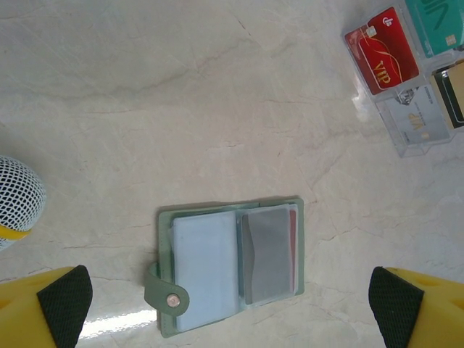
### Which way, right or left, should the red card at <379, 46> be shifted to be centred horizontally in the image?
left

### quick one: does the card holder at <288, 284> move right or left to get to the red card at <379, 46>?
right

### Looking at the frame, which way is the card holder at <288, 284> from the red card at <379, 46>, up or down?
down

